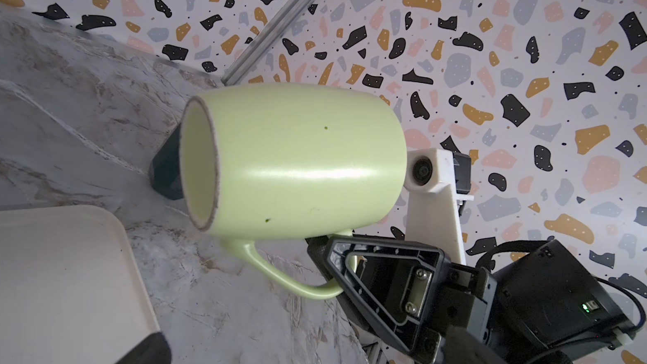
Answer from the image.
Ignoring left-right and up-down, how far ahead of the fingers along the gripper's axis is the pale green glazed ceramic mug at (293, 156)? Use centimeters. 4.6 centimetres
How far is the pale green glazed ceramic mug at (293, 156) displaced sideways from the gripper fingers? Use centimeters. left 0.7 centimetres
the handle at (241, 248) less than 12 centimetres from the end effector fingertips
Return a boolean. true
